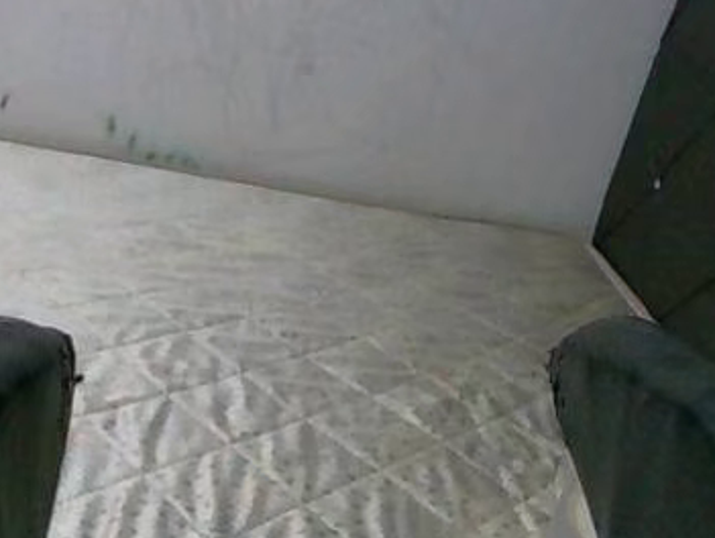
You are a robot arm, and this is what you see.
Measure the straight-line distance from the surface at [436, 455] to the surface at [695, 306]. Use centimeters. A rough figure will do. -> 48 centimeters
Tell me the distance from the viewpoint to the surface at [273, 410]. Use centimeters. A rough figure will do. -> 79 centimeters
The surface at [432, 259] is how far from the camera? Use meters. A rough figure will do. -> 1.22 meters
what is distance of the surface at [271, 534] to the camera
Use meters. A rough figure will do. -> 0.64 meters
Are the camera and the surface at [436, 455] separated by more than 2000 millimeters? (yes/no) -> no
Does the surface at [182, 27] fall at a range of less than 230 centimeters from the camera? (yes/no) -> yes
